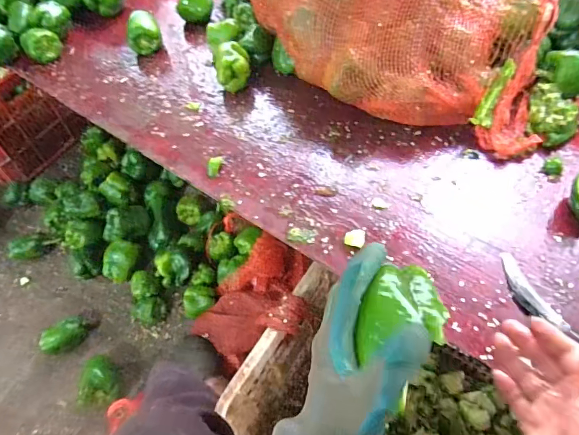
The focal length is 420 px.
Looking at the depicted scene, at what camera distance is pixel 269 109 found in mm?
751

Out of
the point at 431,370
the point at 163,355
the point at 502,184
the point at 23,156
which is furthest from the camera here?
the point at 23,156

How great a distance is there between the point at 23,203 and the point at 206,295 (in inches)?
21.25

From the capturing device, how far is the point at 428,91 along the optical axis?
63.0cm

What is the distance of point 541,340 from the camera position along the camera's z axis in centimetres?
38.5

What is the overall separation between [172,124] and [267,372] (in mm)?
452

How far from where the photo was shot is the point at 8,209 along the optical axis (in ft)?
3.256

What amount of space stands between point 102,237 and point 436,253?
2.428 ft

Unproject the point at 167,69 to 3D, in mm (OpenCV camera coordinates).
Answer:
(-245, -296, 842)

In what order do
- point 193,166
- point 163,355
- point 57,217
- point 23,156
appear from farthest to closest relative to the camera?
point 23,156
point 57,217
point 163,355
point 193,166

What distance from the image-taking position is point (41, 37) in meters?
0.834

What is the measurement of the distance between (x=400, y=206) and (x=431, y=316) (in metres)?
0.309

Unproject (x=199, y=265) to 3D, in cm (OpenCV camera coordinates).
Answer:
(-19.4, 10.4, 90.4)

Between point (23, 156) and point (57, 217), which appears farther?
point (23, 156)

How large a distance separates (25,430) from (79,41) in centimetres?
78.1

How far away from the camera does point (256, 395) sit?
61.0cm

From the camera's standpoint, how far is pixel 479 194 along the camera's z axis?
0.605 metres

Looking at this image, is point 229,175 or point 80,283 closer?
point 229,175

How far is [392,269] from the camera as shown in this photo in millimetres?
347

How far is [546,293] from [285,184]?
37.8 cm

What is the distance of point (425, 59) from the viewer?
632 millimetres

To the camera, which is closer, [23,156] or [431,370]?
[431,370]

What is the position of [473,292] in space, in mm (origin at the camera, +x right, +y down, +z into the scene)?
(229, 93, 520)
